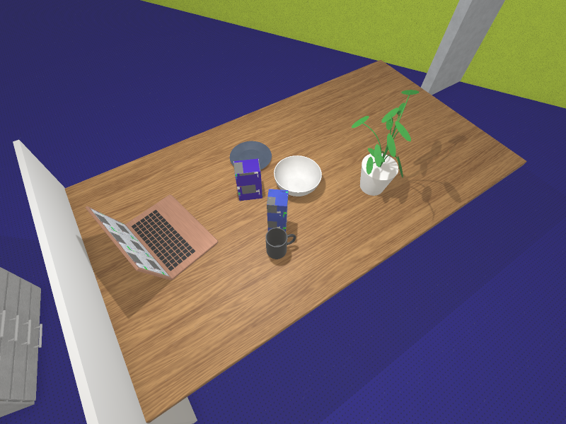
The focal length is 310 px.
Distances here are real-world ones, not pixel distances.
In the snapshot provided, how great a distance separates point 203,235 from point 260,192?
0.286 m

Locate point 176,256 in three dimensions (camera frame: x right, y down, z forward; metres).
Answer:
(-0.392, 0.165, 1.129)

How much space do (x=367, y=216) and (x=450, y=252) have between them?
963mm

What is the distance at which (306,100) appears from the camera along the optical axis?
1.653 metres

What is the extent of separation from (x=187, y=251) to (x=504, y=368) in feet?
5.421

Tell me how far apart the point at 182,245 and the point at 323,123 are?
2.998 feet

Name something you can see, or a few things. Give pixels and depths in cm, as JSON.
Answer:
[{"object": "box", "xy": [277, 208], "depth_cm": 104.9}, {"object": "mug", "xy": [277, 239], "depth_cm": 117.4}, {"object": "laptop", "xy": [159, 238], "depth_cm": 116.9}, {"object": "plate", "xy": [251, 152], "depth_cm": 143.1}]

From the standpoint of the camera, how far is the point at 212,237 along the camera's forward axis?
1178 millimetres

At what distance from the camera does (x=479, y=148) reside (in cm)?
148.0

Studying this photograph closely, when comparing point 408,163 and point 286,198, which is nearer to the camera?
point 286,198

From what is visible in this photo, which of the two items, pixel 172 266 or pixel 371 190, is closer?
pixel 172 266

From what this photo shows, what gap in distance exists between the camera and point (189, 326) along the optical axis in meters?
1.008

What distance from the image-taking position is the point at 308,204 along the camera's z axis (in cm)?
128.3

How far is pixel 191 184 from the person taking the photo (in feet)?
4.366

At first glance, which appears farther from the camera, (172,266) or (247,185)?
(247,185)

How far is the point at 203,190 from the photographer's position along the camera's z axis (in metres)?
1.313

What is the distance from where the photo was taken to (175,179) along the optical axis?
134.2cm

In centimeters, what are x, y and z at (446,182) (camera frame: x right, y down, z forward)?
(72.3, -13.0, 135.9)
